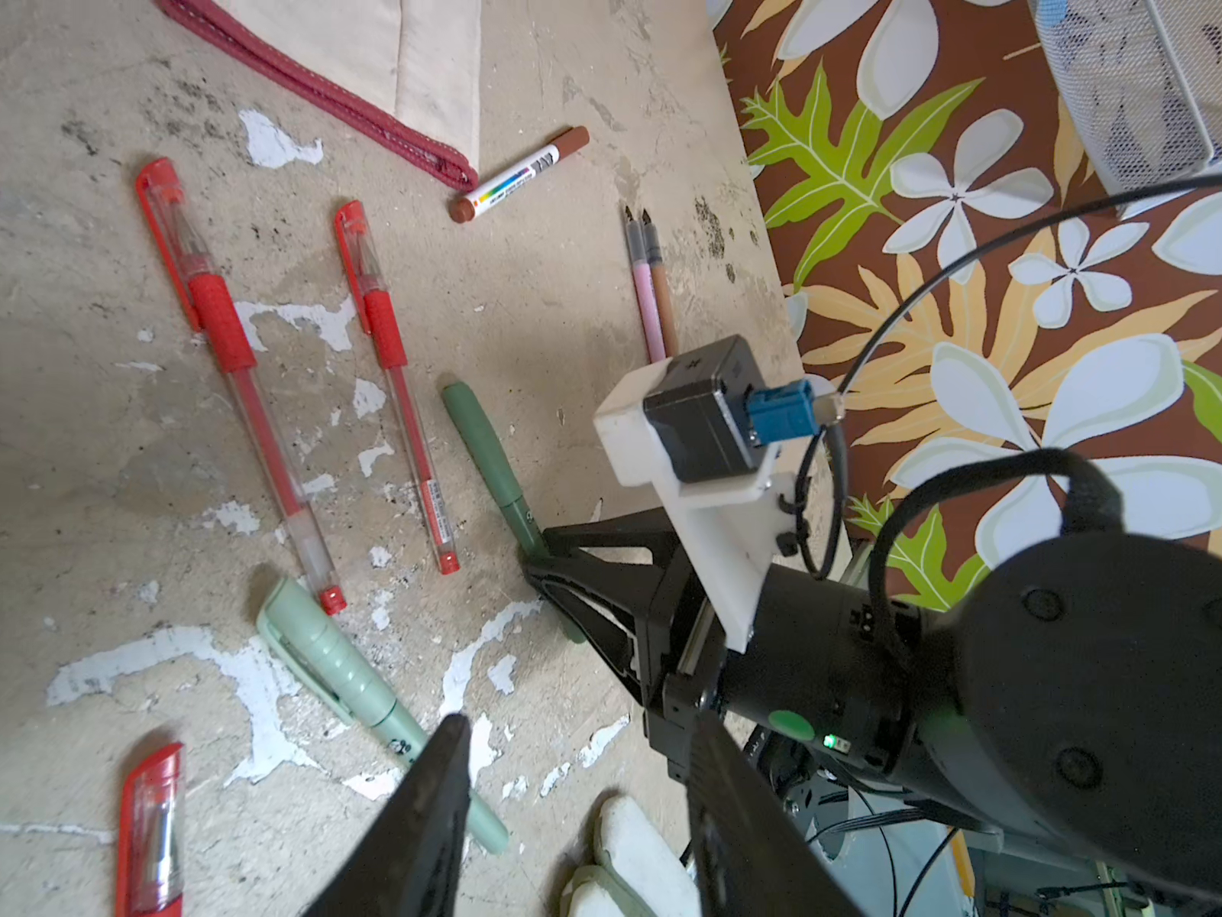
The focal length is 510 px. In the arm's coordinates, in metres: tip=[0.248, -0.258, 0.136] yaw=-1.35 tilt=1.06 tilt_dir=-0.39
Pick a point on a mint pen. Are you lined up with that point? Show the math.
Mint pen: pixel (341, 675)
Going straight down, the gripper lands at: (322, 703)
Error right in the image ≈ 0.002 m
Error up in the image ≈ 0.008 m
Image right, in the arm's axes = (cos(yaw), sin(yaw)) = (cos(-1.35), sin(-1.35)) = (0.219, -0.976)
Image up, in the arm's axes = (-sin(yaw), cos(yaw)) = (0.976, 0.219)
Move = error right * image right + error up * image up = 0.002 * (0.219, -0.976) + 0.008 * (0.976, 0.219) = (0.008, 0.000) m
Target = tip + move = (0.248, -0.258) + (0.008, 0.000) = (0.256, -0.258) m
Length of the move = sqrt(0.008^2 + 0.000^2) = 0.008 m
Lined up (within 0.02 m)? 0.008 < 0.02, so yes
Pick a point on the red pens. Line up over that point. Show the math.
Red pens: pixel (223, 318)
Going straight down, the gripper lands at: (322, 703)
Error right in the image ≈ -0.051 m
Error up in the image ≈ 0.110 m
Image right, in the arm's axes = (cos(yaw), sin(yaw)) = (cos(-1.35), sin(-1.35)) = (0.219, -0.976)
Image up, in the arm's axes = (-sin(yaw), cos(yaw)) = (0.976, 0.219)
Move = error right * image right + error up * image up = -0.051 * (0.219, -0.976) + 0.110 * (0.976, 0.219) = (0.096, 0.074) m
Target = tip + move = (0.248, -0.258) + (0.096, 0.074) = (0.344, -0.184) m
Length of the move = sqrt(0.096^2 + 0.074^2) = 0.121 m
Lined up before the move (within 0.02 m)? 0.121 >= 0.02, so no
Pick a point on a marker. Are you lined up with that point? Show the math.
Marker: pixel (521, 170)
Going straight down, the gripper lands at: (322, 703)
Error right in the image ≈ 0.062 m
Error up in the image ≈ 0.245 m
Image right, in the arm's axes = (cos(yaw), sin(yaw)) = (cos(-1.35), sin(-1.35)) = (0.219, -0.976)
Image up, in the arm's axes = (-sin(yaw), cos(yaw)) = (0.976, 0.219)
Move = error right * image right + error up * image up = 0.062 * (0.219, -0.976) + 0.245 * (0.976, 0.219) = (0.253, -0.007) m
Target = tip + move = (0.248, -0.258) + (0.253, -0.007) = (0.501, -0.265) m
Length of the move = sqrt(0.253^2 + (-0.007)^2) = 0.253 m
Lined up (within 0.02 m)? 0.253 >= 0.02, so no
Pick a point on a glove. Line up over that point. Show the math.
Glove: pixel (359, 48)
Going straight down, the gripper lands at: (322, 703)
Error right in the image ≈ -0.027 m (measured in the arm's xy plane; from this camera angle, the point appears right of the landing spot)
Error up in the image ≈ 0.245 m
Image right, in the arm's axes = (cos(yaw), sin(yaw)) = (cos(-1.35), sin(-1.35)) = (0.219, -0.976)
Image up, in the arm's axes = (-sin(yaw), cos(yaw)) = (0.976, 0.219)
Move = error right * image right + error up * image up = -0.027 * (0.219, -0.976) + 0.245 * (0.976, 0.219) = (0.233, 0.080) m
Target = tip + move = (0.248, -0.258) + (0.233, 0.080) = (0.481, -0.178) m
Length of the move = sqrt(0.233^2 + 0.080^2) = 0.246 m
Lined up before the move (within 0.02 m)? 0.246 >= 0.02, so no
